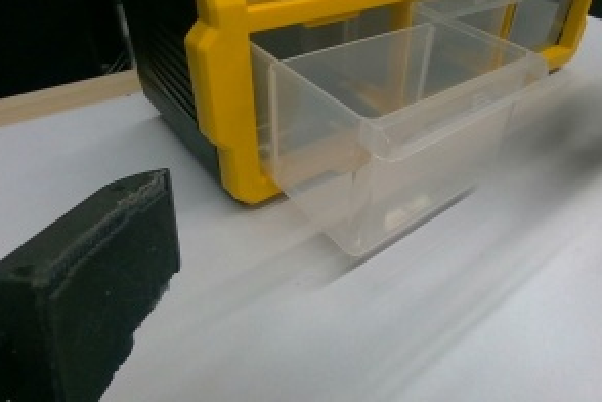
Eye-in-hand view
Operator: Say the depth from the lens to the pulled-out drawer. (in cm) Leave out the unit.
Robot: 17.0
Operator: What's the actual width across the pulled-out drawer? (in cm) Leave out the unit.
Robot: 13.7
